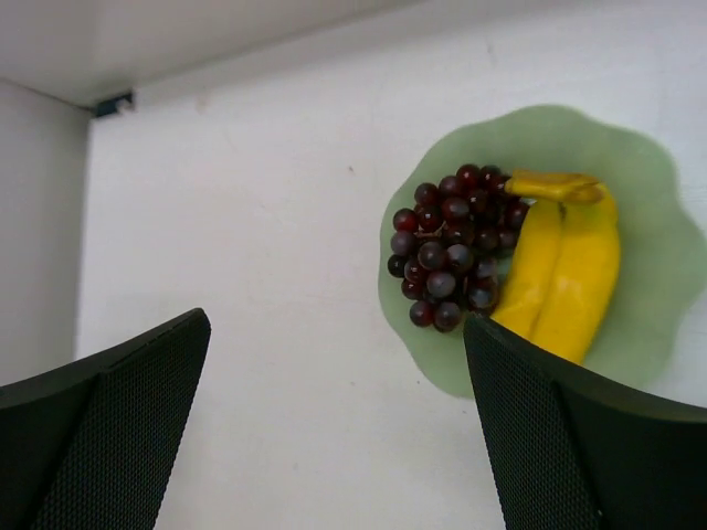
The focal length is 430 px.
Locate the grapes and estimate the distance from the camera (cm).
(451, 245), 33 centimetres

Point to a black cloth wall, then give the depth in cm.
no black cloth wall visible

Point to a banana.
(563, 265)

Give me the direct distance from point (39, 182) to point (535, 470). Use cm. A rough figure will do.
85

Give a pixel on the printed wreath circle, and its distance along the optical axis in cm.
no printed wreath circle in view

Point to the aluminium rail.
no aluminium rail in this image

